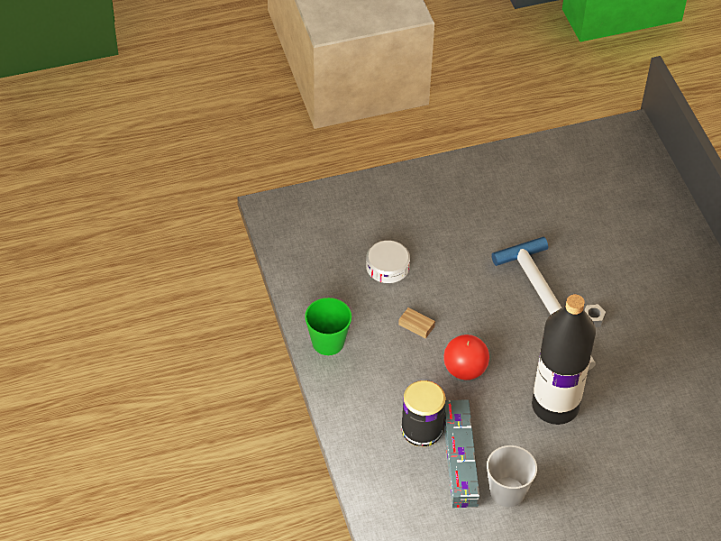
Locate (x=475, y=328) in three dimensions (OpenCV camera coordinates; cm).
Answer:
(21.7, 11.0, 321.1)

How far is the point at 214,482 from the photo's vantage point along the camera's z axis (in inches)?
146.28

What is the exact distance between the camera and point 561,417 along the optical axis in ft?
10.05

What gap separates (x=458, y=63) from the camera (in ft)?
14.87

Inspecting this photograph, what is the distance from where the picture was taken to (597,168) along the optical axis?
11.379 feet

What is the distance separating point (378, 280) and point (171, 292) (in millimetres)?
909

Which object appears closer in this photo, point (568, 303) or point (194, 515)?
point (568, 303)

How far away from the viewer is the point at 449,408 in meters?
3.05

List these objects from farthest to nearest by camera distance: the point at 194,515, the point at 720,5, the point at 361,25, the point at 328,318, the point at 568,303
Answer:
the point at 720,5
the point at 361,25
the point at 194,515
the point at 328,318
the point at 568,303

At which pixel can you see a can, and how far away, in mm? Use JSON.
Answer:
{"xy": [423, 413], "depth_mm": 2960}

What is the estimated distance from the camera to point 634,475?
301.6cm

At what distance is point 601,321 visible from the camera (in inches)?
126.15

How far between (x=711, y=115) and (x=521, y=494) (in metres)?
1.81

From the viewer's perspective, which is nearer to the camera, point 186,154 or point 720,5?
point 186,154

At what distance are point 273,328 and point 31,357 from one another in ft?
1.84

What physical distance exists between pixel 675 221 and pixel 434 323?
557 millimetres

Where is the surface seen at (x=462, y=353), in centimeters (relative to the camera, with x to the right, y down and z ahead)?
(18.6, 15.0, 308.4)

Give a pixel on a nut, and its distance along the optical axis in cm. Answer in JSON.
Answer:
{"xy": [597, 312], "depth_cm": 322.6}

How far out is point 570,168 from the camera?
3467 millimetres
